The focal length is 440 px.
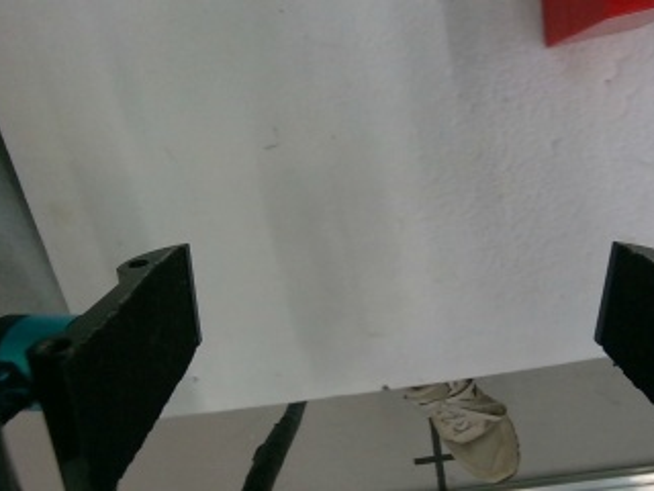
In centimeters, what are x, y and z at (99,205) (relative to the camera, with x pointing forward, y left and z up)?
(16.7, 8.4, 1.5)

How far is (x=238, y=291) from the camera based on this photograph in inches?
6.78

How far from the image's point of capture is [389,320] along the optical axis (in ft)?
0.561

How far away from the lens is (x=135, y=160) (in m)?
0.162

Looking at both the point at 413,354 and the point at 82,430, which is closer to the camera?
the point at 82,430

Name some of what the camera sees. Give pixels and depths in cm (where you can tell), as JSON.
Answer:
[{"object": "red cube", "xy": [612, 17]}, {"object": "shoe", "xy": [462, 420], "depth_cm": 58.6}]

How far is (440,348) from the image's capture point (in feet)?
0.567

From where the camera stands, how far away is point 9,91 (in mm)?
158

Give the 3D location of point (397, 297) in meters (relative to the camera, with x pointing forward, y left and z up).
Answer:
(0.168, -0.027, -0.020)

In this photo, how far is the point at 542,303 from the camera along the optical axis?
0.165m

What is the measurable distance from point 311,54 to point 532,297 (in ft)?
0.391

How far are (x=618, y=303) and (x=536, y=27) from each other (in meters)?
0.099

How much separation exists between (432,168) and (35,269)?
21.8cm

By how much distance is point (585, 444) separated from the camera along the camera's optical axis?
0.747 metres

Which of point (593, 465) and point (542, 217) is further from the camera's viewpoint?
point (593, 465)

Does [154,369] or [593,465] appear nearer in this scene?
[154,369]

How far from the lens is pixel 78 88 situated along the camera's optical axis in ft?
0.514

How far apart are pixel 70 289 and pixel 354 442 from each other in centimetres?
69.7
